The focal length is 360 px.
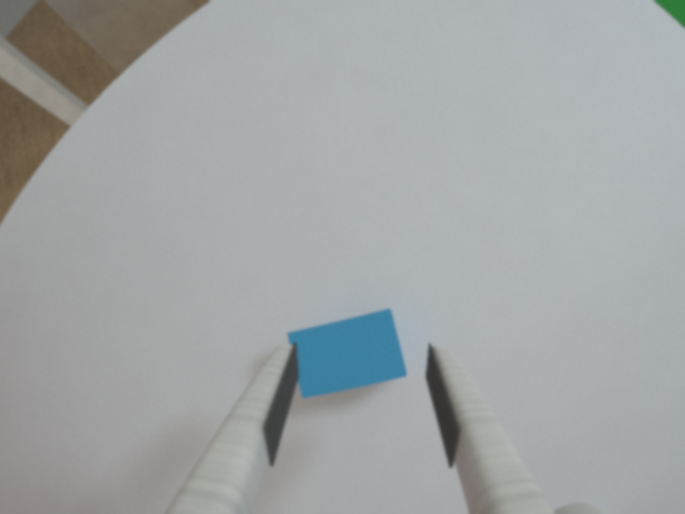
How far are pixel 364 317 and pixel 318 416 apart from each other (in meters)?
0.056

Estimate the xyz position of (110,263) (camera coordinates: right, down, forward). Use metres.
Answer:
(-0.147, 0.004, 0.197)

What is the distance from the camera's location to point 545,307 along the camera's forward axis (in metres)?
0.151

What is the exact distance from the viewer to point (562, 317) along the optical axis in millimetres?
149

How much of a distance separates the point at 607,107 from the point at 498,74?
7.2cm

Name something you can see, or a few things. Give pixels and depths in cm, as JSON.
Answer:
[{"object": "block", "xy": [348, 354], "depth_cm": 14.3}]

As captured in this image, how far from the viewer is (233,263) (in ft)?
0.597

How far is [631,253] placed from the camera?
0.483ft

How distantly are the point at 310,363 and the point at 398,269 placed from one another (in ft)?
0.195

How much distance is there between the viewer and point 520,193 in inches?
6.46

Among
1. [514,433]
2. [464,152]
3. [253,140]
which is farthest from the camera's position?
[253,140]

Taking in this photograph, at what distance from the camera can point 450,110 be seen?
0.179m

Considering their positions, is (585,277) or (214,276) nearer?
(585,277)

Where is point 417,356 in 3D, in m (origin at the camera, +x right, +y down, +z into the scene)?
(0.034, 0.045, 0.158)

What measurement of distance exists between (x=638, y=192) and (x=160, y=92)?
31.5 centimetres

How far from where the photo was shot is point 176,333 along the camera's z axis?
18.0 centimetres

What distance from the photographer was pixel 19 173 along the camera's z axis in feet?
4.744

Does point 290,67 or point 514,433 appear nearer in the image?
point 514,433
